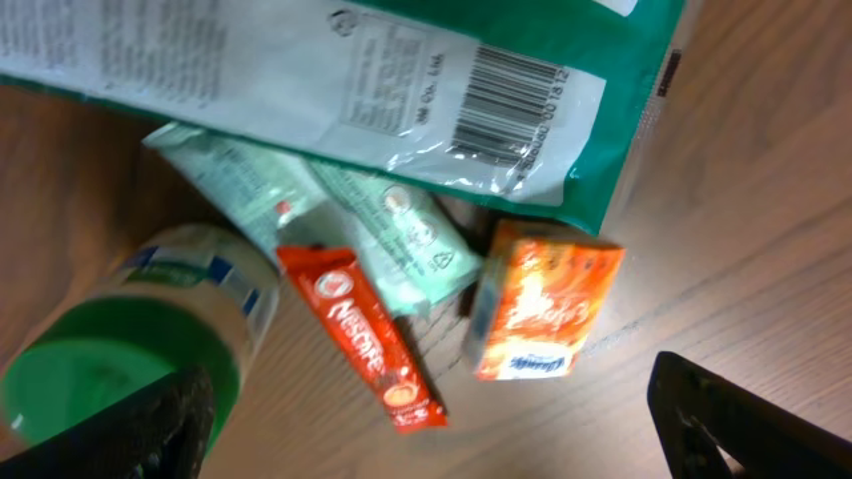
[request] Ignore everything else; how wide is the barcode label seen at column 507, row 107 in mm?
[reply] 30 mm.
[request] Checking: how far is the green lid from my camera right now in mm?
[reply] 131 mm.
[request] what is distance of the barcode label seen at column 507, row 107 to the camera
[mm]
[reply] 150 mm.
